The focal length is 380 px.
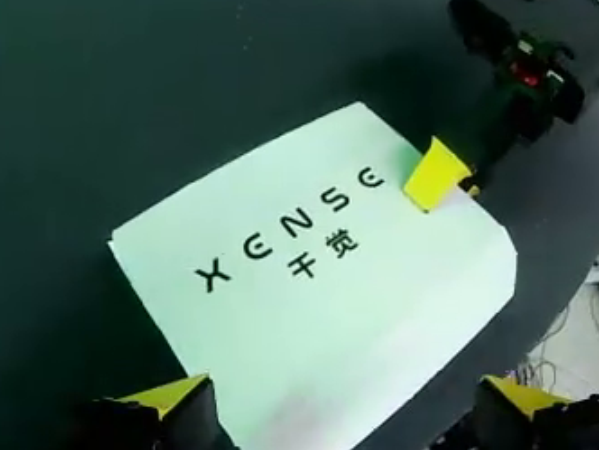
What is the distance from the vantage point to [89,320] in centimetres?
22.8

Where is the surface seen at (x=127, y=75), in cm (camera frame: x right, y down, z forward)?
(-13.9, -11.9, 26.6)

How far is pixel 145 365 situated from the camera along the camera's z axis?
0.761ft

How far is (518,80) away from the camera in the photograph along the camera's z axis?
167 mm

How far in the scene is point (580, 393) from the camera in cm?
125.9

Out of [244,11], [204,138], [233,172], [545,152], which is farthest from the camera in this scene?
[545,152]

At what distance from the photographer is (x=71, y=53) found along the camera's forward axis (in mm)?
256

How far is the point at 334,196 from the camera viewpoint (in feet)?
0.706

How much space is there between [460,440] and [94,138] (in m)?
1.169

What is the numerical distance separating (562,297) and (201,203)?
37.0 cm

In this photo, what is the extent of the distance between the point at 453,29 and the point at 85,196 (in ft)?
1.305

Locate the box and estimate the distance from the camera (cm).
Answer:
(311,290), 18.3 cm

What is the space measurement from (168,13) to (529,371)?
1.536 metres

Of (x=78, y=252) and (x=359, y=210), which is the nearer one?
(x=359, y=210)

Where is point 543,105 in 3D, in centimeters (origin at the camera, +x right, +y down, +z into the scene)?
(12.5, -6.5, 16.3)

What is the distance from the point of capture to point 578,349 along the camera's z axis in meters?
1.291

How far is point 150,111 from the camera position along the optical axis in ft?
0.872

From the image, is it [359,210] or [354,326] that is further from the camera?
[359,210]
